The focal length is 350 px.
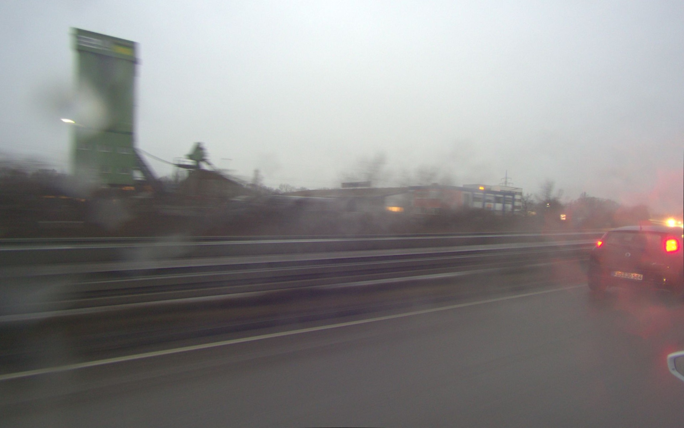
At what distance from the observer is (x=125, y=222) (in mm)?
17069

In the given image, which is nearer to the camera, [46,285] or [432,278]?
[46,285]

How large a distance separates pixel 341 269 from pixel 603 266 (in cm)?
455

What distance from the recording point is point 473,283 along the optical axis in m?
7.78

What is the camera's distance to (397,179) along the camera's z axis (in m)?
34.4

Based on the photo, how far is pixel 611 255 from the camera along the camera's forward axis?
238 inches

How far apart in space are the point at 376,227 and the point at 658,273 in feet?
63.6

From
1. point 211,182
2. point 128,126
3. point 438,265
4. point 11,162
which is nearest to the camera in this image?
point 438,265

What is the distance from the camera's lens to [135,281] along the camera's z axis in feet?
15.5

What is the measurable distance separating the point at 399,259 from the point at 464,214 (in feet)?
105

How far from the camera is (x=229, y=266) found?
592cm

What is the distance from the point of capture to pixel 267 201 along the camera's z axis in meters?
25.9

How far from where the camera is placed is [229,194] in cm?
2322

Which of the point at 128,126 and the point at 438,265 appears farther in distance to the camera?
the point at 128,126

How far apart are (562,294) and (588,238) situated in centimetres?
112

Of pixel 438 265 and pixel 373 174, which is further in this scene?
pixel 373 174

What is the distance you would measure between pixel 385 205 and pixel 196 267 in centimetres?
2736

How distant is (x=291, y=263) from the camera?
6626 mm

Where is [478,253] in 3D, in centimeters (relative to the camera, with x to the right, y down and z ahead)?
(320, 83, 835)

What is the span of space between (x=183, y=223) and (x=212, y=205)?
257 inches

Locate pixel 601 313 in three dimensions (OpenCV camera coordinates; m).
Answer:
(4.38, 1.59, 5.96)

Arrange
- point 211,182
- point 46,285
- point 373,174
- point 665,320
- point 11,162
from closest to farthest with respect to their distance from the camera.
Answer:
point 46,285, point 665,320, point 11,162, point 211,182, point 373,174

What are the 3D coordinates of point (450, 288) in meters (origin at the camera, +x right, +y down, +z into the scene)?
(2.15, 1.41, 7.14)
